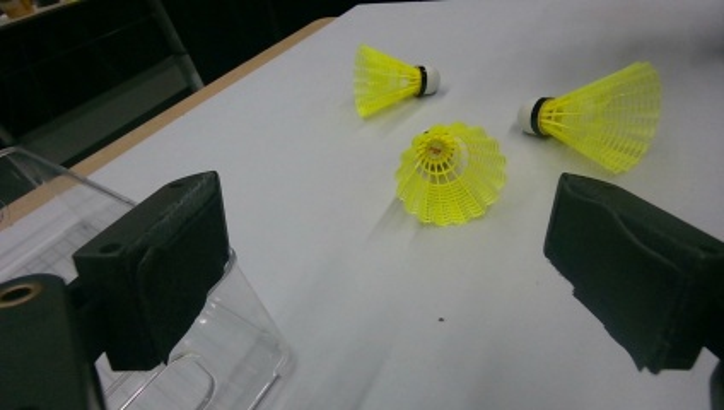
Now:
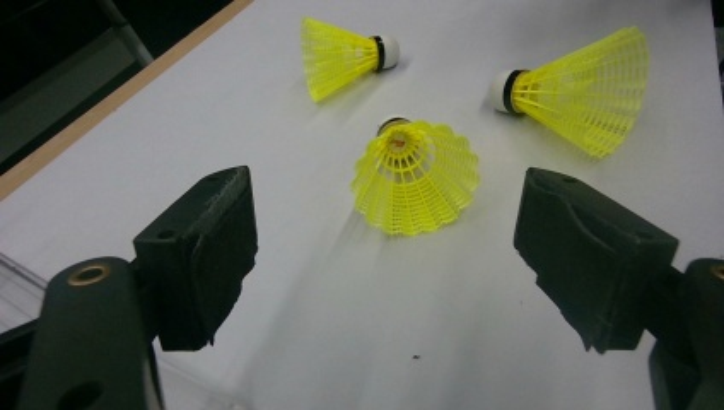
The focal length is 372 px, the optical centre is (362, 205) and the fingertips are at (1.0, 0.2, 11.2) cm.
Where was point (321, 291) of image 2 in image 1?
[357, 266]
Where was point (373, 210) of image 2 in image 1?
[410, 200]
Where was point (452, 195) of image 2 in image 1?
[480, 194]
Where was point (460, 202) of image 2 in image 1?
[487, 199]
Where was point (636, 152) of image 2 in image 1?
[649, 172]
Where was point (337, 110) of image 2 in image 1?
[380, 125]
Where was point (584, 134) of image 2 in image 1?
[603, 153]
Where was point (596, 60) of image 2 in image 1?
[614, 91]
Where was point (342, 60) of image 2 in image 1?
[389, 83]
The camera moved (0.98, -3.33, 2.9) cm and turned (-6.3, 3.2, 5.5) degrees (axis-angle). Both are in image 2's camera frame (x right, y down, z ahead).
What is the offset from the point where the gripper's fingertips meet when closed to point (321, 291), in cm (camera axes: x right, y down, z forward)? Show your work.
In image 1: (357, 266)
Lens distortion: small
Without the rotation = (357, 266) rotated by (6.3, -3.2, -5.5) degrees = (340, 226)
Parallax in y = 226 - 291 = -65 px
Pixels from centre = 226 - 205 = 21 px
Depth = (focal length * move down - pixels from centre * move ahead) / parallax = (372 * (-3.33) - 21 * 2.9) / (-65) = (-1238.76 - 60.9) / (-65) = -1299.66 / (-65) = 20.0 cm
Right of the camera = (x - centre x) * depth / focal length = (321 - 362) * 20.0 / 372 = -2.2 cm
Down from the camera = (y - centre y) * depth / focal length = (291 - 205) * 20.0 / 372 = 4.6 cm
Offset = (right, down, depth) - fingertips = (-2.2, 4.6, 20.0) - (1.0, 0.2, 11.2) = (-3.2, 4.4, 8.8) cm
Between the fingers? no
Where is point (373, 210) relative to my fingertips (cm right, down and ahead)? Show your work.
In image 1: (410, 200)
Lens distortion: small
Without the rotation = (410, 200) rotated by (6.3, -3.2, -5.5) degrees = (387, 155)
Parallax in y = 155 - 210 = -55 px
Pixels from centre = 155 - 205 = -50 px
Depth = (focal length * move down - pixels from centre * move ahead) / parallax = (372 * (-3.33) - (-50) * 2.9) / (-55) = (-1238.76 - (-145)) / (-55) = -1093.76 / (-55) = 19.9 cm
Right of the camera = (x - centre x) * depth / focal length = (373 - 362) * 19.9 / 372 = 0.6 cm
Down from the camera = (y - centre y) * depth / focal length = (210 - 205) * 19.9 / 372 = 0.3 cm
Offset = (right, down, depth) - fingertips = (0.6, 0.3, 19.9) - (1.0, 0.2, 11.2) = (-0.4, 0.1, 8.7) cm
Between the fingers? no
